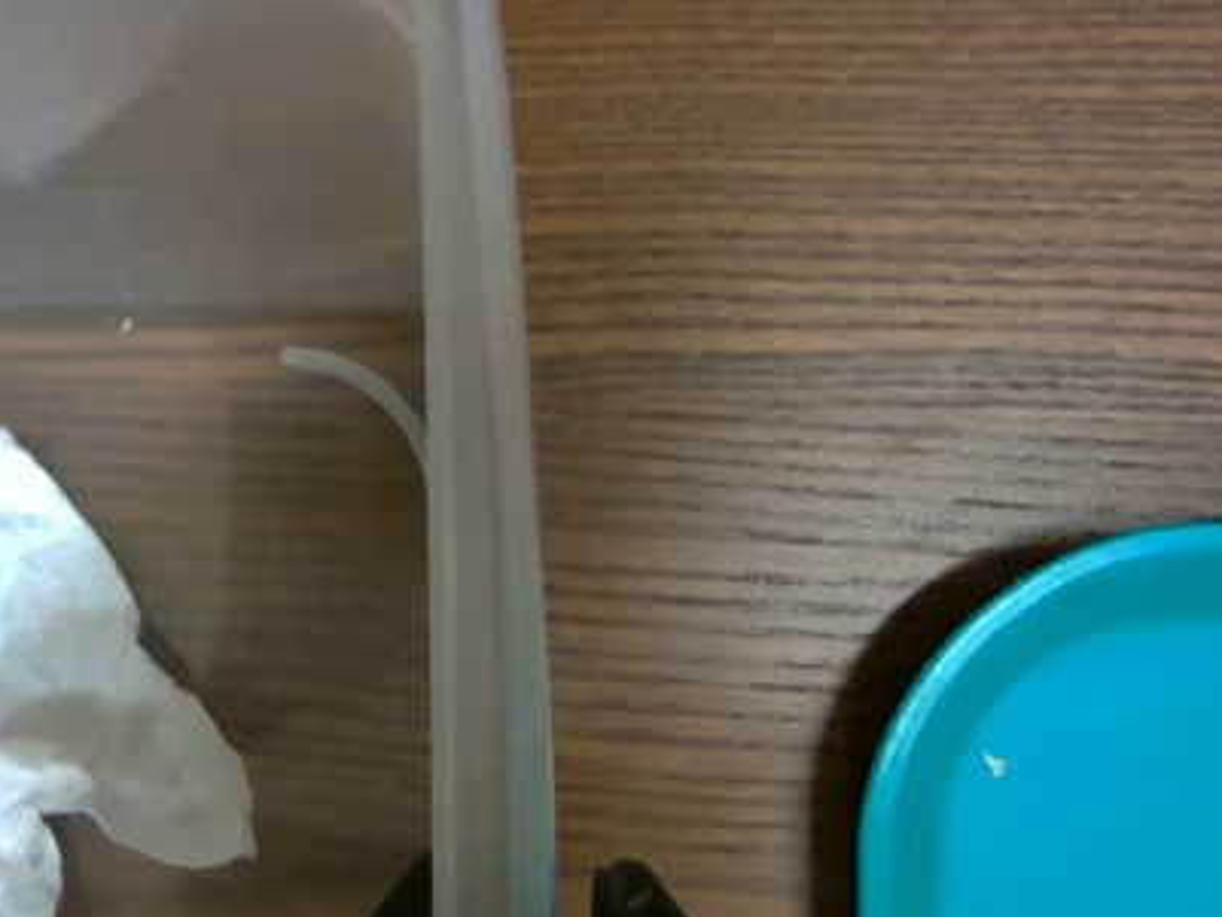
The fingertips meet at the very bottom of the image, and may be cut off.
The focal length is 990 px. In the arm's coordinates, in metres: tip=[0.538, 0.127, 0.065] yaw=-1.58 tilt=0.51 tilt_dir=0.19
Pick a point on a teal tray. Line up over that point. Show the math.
Teal tray: at (1183, 869)
Spot straight below the gripper: (524, 901)
Error right in the image ≈ 0.093 m
Error up in the image ≈ -0.011 m, ignoring height (the point only appears above the landing spot because of the viewpoint)
Image right, in the arm's axes = (cos(yaw), sin(yaw)) = (cos(-1.58), sin(-1.58)) = (-0.009, -1.000)
Image up, in the arm's axes = (-sin(yaw), cos(yaw)) = (1.000, -0.009)
Move = error right × image right + error up × image up = 0.093 × (-0.009, -1.000) + (-0.011) × (1.000, -0.009) = (-0.012, -0.093) m
Goal = tip + move = (0.538, 0.127) + (-0.012, -0.093) = (0.526, 0.034) m
Length of the move = √((-0.012)² + (-0.093)²) = 0.094 m
Lined up to begin with (within 0.02 m)? 0.094 ≥ 0.02, so no
